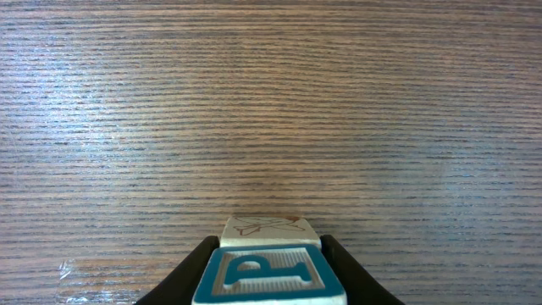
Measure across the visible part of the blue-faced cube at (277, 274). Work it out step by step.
Real span ≈ 3.0 cm
Endpoints: (203, 274), (334, 274)
Span in pixels = 334 - 203 = 131 px
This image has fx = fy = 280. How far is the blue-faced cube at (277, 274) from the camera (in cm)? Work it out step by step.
Depth = focal length × real span / span in pixels = 280 × 3.0 / 131 = 6.4 cm
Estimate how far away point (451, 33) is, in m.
0.11
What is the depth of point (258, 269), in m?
0.06
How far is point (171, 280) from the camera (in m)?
0.06
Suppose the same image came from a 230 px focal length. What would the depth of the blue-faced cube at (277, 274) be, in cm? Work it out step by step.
Depth = focal length × real span / span in pixels = 230 × 3.0 / 131 = 5.3 cm
